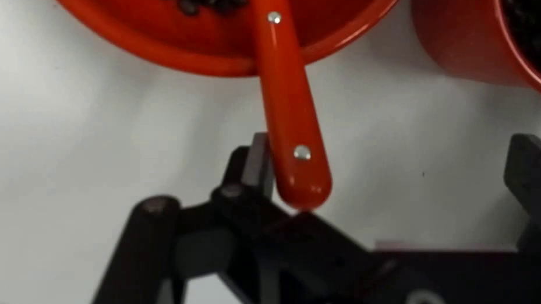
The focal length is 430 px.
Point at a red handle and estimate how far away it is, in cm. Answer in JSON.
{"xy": [296, 140], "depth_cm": 13.2}
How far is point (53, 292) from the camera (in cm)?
20.7
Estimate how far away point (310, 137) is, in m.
0.133
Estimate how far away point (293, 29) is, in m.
0.155
